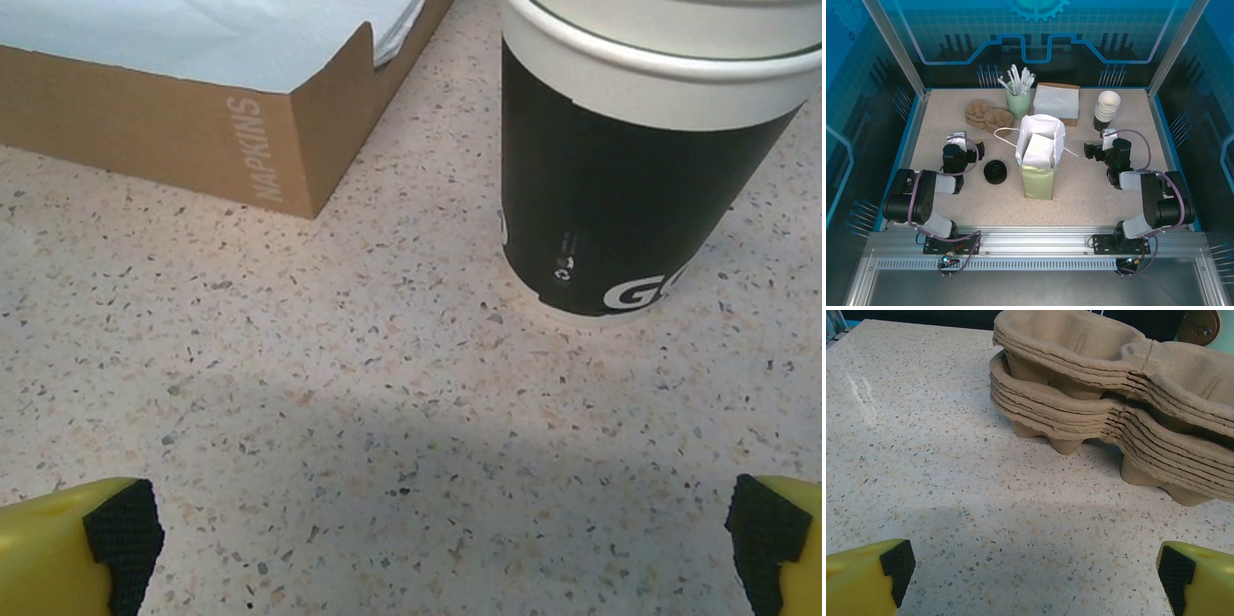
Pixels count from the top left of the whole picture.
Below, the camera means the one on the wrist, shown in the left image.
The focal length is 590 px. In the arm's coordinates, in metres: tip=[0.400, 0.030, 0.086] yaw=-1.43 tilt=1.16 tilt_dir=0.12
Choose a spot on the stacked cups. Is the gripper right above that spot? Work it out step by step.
Stacked cups: pixel (656, 150)
Spot straight below the gripper: (432, 610)
Gap right in the image ≈ 0.051 m
Gap up in the image ≈ 0.079 m
Image right, in the arm's axes = (cos(yaw), sin(yaw)) = (cos(-1.43), sin(-1.43)) = (0.140, -0.990)
Image up, in the arm's axes = (-sin(yaw), cos(yaw)) = (0.990, 0.140)
Move = gap right × image right + gap up × image up = 0.051 × (0.140, -0.990) + 0.079 × (0.990, 0.140) = (0.085, -0.039) m
Goal = tip + move = (0.400, 0.030) + (0.085, -0.039) = (0.485, -0.009) m
Distance to move = √(0.085² + (-0.039)²) = 0.094 m
Lined up (within 0.02 m)? 0.094 ≥ 0.02, so no
